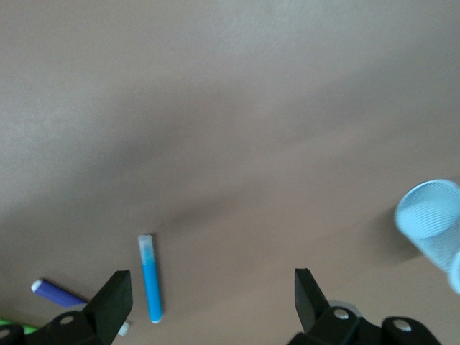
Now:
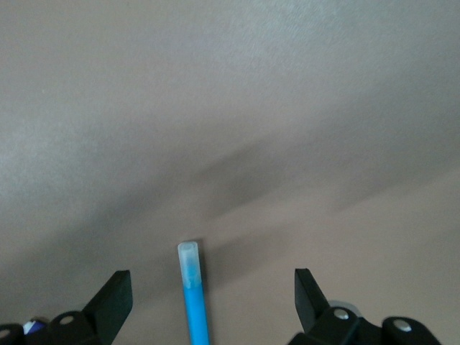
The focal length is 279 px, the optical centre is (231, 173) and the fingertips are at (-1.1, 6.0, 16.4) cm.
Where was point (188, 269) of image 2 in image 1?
[144, 253]
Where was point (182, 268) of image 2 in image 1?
[141, 252]
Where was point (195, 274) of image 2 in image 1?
[149, 256]
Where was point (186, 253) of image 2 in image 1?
[143, 242]
